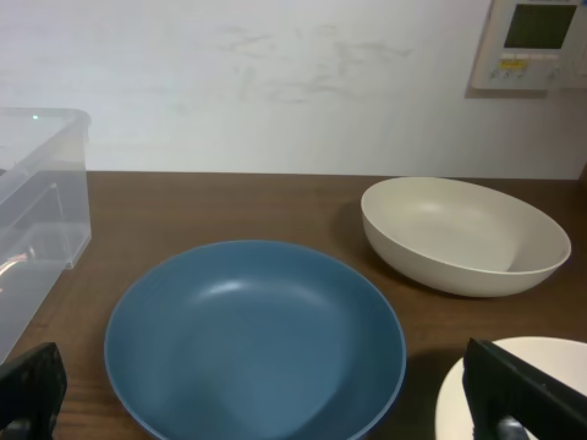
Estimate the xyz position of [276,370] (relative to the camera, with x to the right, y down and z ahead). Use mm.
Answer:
(-13, 112, 295)

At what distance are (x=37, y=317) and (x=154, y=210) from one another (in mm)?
204

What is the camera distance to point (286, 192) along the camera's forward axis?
0.571 m

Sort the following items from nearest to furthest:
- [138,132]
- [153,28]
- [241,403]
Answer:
[241,403] < [153,28] < [138,132]

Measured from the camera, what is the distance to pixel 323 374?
0.975 ft

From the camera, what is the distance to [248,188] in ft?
1.870

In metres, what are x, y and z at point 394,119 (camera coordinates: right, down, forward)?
(0.152, -0.154, 0.620)

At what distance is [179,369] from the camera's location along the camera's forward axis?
0.286 meters

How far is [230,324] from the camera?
0.331 m

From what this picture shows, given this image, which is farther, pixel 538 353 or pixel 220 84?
pixel 220 84

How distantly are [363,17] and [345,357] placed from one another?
0.452 metres

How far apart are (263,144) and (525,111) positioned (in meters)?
0.408

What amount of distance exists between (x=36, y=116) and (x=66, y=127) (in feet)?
0.249

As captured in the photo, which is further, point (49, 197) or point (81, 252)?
point (81, 252)

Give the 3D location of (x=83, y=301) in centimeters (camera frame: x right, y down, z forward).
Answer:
(-18.8, 7.3, 33.8)

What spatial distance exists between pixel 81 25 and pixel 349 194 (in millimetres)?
434

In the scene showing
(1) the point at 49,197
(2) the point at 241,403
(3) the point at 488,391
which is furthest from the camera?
(1) the point at 49,197

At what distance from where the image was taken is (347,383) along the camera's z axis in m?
0.287

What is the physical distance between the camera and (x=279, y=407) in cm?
26.9

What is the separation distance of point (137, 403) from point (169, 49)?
0.464 metres

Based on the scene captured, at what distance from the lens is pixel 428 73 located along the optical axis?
1.955 ft

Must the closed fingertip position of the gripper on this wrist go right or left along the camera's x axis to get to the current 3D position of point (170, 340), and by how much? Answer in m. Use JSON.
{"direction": "left", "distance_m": 0.088}

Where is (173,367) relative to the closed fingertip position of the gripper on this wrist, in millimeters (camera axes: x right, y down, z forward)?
(-80, 75, 193)

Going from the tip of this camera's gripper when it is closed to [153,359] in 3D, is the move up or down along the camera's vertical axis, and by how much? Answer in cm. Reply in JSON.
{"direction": "down", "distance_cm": 6.9}

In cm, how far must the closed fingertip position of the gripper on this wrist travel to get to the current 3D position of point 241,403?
19.7

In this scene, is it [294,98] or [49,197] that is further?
[294,98]

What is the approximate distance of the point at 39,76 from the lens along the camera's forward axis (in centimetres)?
52.2
